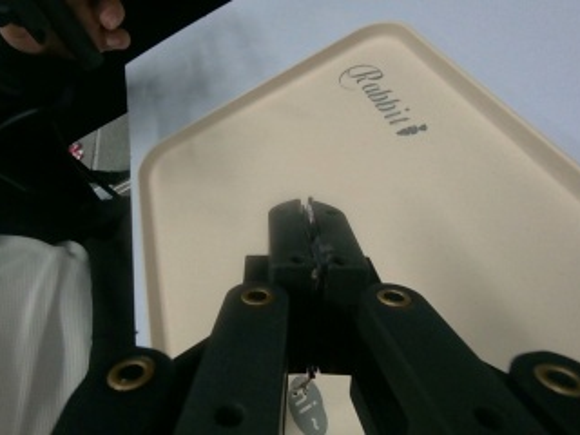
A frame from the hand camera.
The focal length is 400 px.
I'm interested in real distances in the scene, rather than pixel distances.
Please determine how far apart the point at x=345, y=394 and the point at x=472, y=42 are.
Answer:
~10.6 inches
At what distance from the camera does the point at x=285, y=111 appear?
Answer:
~13.4 inches
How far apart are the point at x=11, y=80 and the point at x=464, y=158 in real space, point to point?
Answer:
~16.1 inches
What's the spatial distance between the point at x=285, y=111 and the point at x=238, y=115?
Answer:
~1.9 inches
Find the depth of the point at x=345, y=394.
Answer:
~8.0 inches
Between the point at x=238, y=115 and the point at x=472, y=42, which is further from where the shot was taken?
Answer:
The point at x=238, y=115
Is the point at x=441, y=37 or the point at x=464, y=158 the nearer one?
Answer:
The point at x=464, y=158
